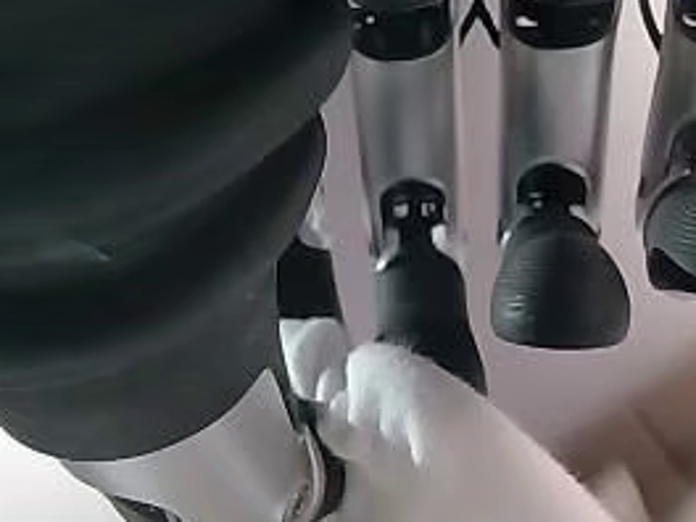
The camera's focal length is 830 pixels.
The camera sees pixel [172, 143] at a depth of 6.7 cm.
The distance between the camera and pixel [46, 164] comes out to 6.5 cm.
The z-distance from the camera to pixel [148, 56] is 6.5 cm.
The depth at pixel [27, 317] is 7.1 cm.
The distance between the camera and pixel [249, 328] comes out to 8.1 cm.
The segment joining pixel [249, 328] and pixel [206, 17] has a length of 2.9 cm.
